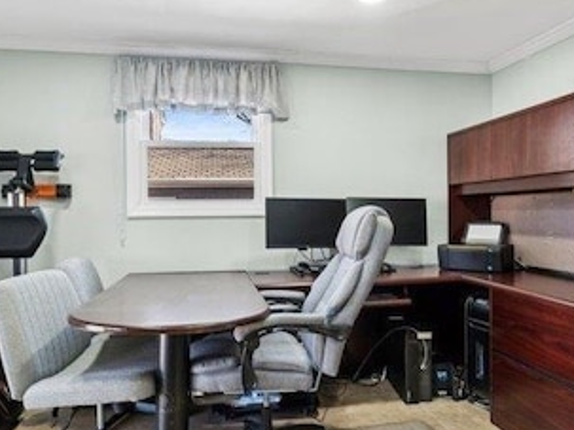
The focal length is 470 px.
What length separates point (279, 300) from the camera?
109 inches

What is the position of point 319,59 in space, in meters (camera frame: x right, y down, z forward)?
(0.26, -1.18, 3.57)

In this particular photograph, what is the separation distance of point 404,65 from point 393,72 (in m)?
0.10

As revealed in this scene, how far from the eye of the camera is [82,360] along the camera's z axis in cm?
214

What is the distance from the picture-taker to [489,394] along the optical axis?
2752 mm

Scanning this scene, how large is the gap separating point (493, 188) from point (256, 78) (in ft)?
6.03

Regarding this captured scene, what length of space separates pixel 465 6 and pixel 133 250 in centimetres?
266

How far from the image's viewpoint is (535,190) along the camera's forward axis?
9.44ft

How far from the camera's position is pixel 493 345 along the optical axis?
8.57ft

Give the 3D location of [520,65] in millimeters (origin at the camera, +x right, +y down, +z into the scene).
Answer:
(1756, -1124, 3451)

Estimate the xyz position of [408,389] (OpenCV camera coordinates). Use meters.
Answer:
(0.76, 1.08, 2.93)

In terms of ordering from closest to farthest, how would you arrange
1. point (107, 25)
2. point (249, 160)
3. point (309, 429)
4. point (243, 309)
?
point (243, 309), point (309, 429), point (107, 25), point (249, 160)

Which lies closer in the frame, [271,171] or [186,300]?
[186,300]

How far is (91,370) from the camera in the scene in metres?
1.95

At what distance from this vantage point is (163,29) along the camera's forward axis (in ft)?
10.1

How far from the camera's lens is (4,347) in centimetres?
179

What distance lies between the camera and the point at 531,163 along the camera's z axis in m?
2.67

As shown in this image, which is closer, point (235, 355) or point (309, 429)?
point (235, 355)

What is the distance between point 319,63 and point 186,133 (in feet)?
3.71

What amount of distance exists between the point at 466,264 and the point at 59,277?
2.42 metres

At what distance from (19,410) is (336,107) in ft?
9.33

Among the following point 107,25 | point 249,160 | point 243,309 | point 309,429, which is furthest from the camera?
point 249,160

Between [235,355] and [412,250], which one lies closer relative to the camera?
[235,355]
